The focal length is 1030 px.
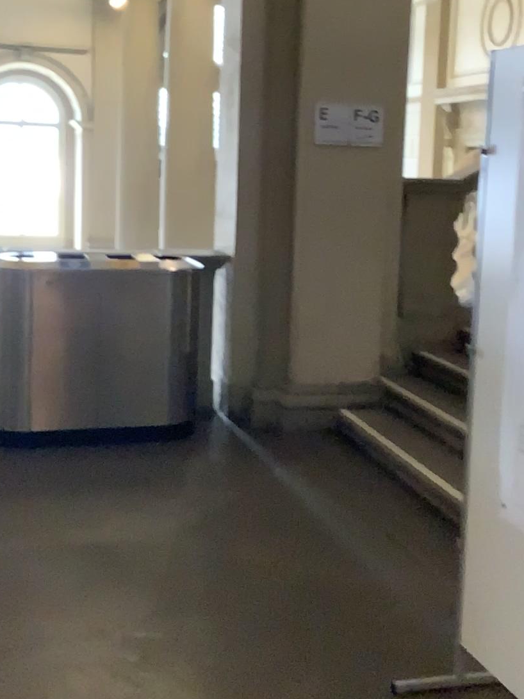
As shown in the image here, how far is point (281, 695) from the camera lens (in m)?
3.15

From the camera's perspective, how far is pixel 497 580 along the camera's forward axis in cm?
304

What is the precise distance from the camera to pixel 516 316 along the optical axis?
2.87 m

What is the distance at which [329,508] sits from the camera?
478 centimetres

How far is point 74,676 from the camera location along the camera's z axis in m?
3.25

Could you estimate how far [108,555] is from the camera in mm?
4169

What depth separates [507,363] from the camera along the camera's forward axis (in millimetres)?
2938

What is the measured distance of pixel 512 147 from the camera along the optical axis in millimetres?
2786
